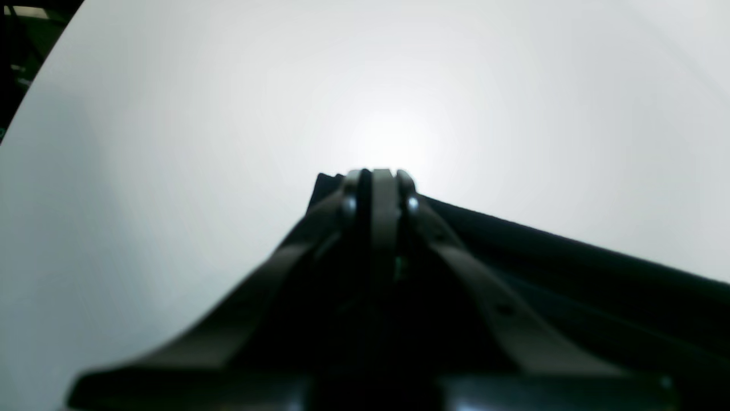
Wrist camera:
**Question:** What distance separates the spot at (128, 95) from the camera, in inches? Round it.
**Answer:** 8 inches

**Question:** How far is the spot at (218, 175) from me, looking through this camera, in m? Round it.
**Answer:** 0.19 metres

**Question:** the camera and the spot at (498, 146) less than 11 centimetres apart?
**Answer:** no

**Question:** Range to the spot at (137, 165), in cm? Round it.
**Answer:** 19 centimetres

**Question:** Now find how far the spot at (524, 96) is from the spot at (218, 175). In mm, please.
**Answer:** 210 millimetres

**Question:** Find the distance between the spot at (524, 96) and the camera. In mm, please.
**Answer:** 213 millimetres

